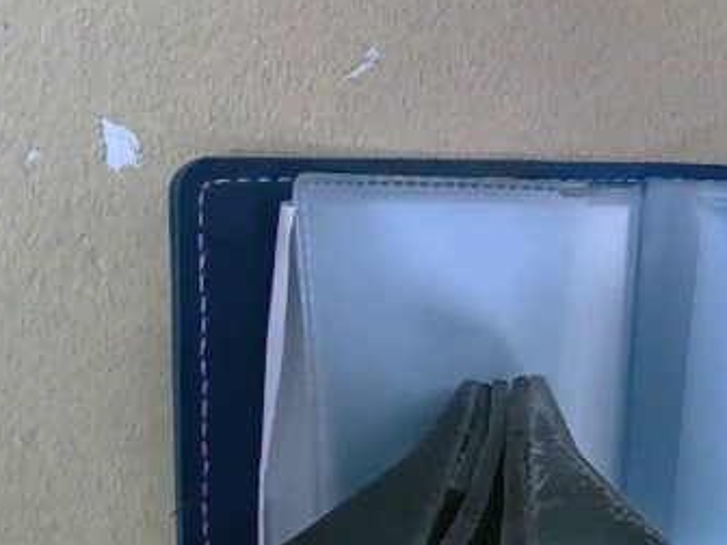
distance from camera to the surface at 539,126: 15.1 centimeters
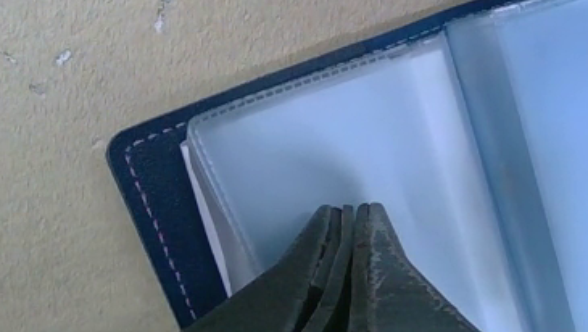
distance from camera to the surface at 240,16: 14.9 centimeters
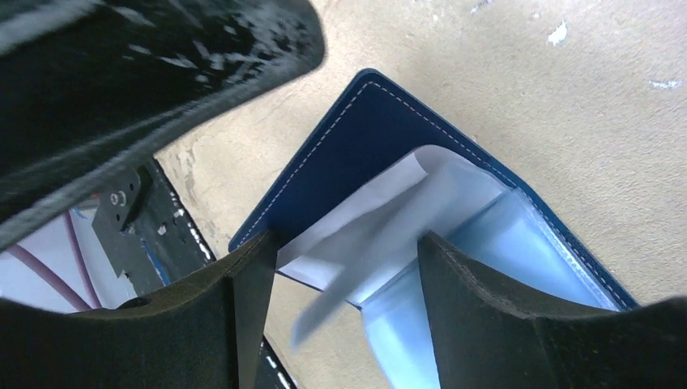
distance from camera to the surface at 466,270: 9.8 centimeters
